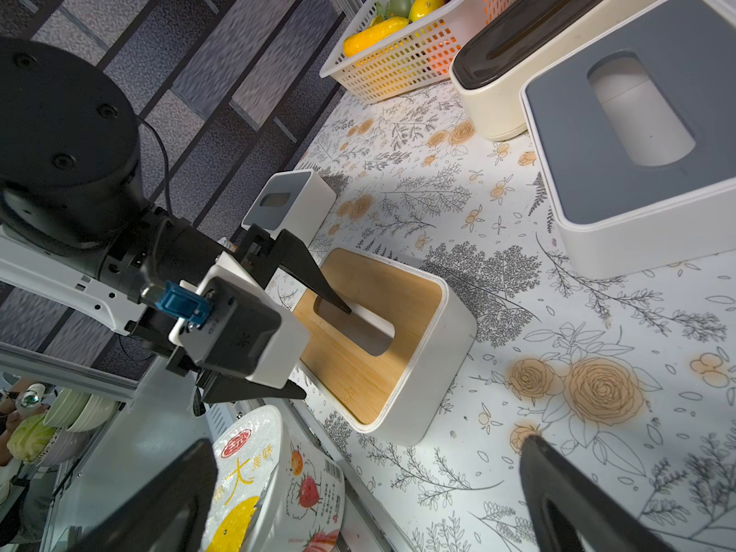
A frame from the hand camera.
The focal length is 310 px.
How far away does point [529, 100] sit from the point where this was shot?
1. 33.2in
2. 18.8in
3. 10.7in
3
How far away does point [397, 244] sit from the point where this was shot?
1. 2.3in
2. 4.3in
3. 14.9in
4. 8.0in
3
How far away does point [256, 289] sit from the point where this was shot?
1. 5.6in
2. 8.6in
1
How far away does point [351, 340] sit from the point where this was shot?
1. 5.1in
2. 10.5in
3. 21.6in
2
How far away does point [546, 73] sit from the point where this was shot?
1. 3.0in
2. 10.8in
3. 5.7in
2
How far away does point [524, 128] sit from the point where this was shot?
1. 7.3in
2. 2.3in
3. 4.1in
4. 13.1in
4
